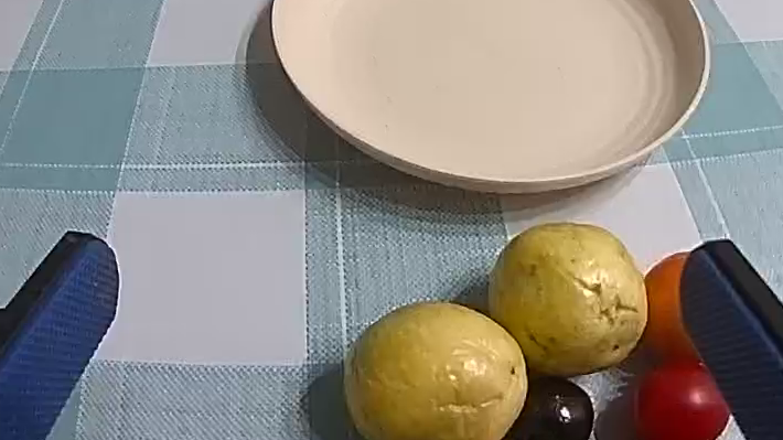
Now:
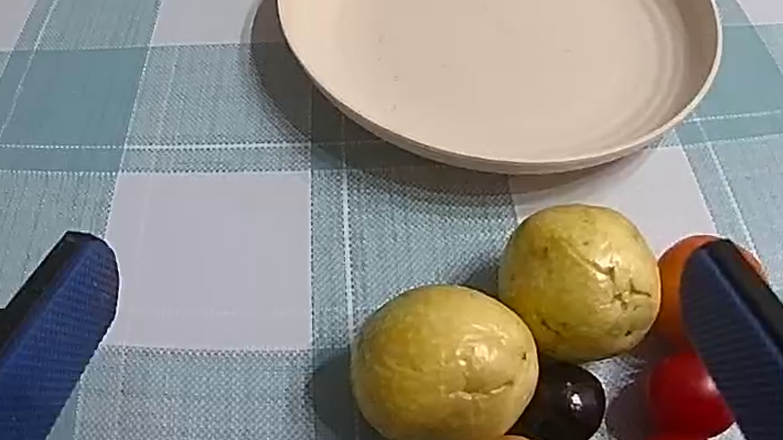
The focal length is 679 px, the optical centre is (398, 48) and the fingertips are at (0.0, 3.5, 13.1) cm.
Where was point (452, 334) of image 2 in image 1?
[442, 349]
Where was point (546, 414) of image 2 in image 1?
[535, 427]
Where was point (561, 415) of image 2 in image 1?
[550, 427]
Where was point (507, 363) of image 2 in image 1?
[496, 377]
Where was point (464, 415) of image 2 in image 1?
[454, 428]
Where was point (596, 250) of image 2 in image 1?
[582, 268]
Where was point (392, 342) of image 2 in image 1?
[384, 357]
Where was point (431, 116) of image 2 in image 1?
[423, 137]
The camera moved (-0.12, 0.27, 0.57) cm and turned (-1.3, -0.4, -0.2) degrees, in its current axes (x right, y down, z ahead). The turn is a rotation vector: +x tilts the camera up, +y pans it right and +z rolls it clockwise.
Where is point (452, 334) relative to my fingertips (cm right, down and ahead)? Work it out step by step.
Match in image 1: (442, 349)
Lens distortion: too large to triangulate
Depth by eye ≈ 16.8 cm
Right of the camera ≈ 1.4 cm
Down from the camera ≈ 7.6 cm
Offset = (right, down, depth) − fingertips = (1.4, 7.6, 16.8) − (0.0, 3.5, 13.1) = (1.4, 4.1, 3.7) cm
Between the fingers? no
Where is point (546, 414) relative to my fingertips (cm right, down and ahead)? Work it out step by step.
Match in image 1: (535, 427)
Lens distortion: too large to triangulate
Depth by eye ≈ 18.4 cm
Right of the camera ≈ 4.6 cm
Down from the camera ≈ 11.3 cm
Offset = (right, down, depth) − fingertips = (4.6, 11.3, 18.4) − (0.0, 3.5, 13.1) = (4.6, 7.8, 5.3) cm
Between the fingers? no
